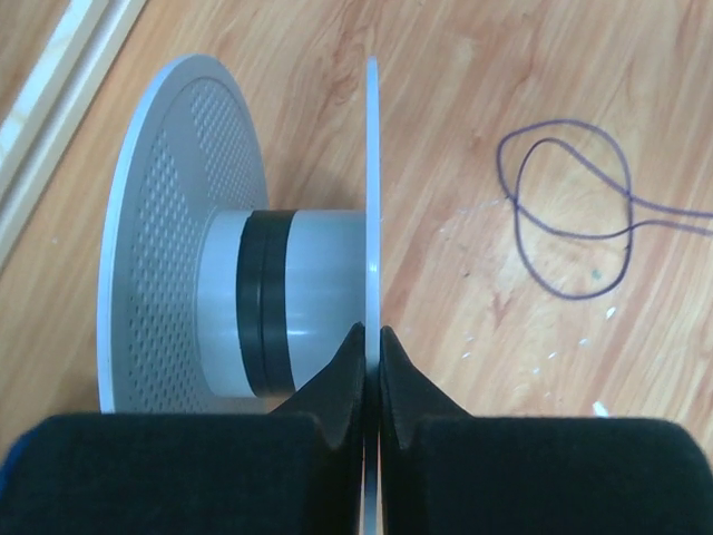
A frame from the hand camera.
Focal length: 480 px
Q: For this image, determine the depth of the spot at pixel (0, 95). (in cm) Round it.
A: 36 centimeters
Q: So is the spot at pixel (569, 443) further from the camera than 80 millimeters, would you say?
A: no
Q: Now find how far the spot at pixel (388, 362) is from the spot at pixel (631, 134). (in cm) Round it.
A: 29 centimeters
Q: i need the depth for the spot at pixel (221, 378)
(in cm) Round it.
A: 18 centimeters
